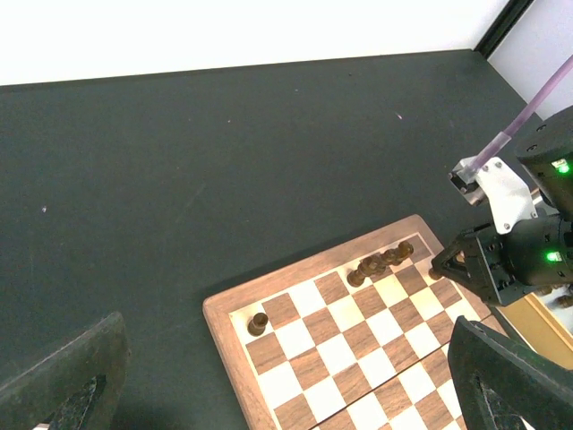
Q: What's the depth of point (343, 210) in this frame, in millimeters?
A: Point (343, 210) sits about 458 mm away.
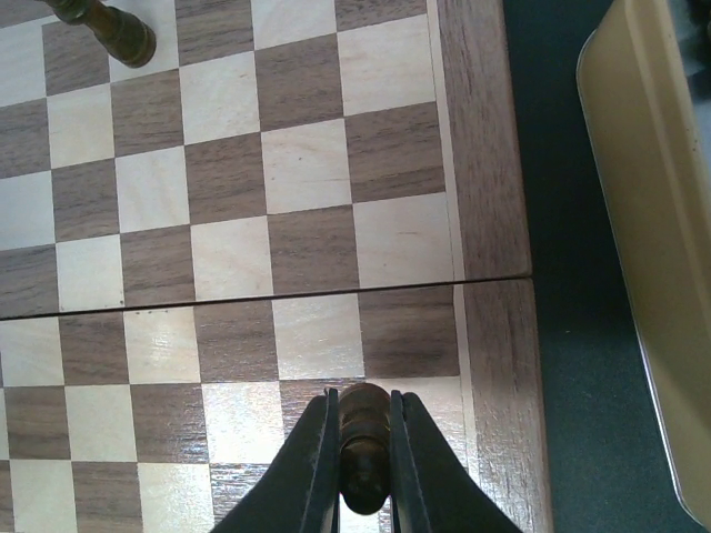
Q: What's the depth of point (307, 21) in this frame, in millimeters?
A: Point (307, 21) sits about 150 mm away.
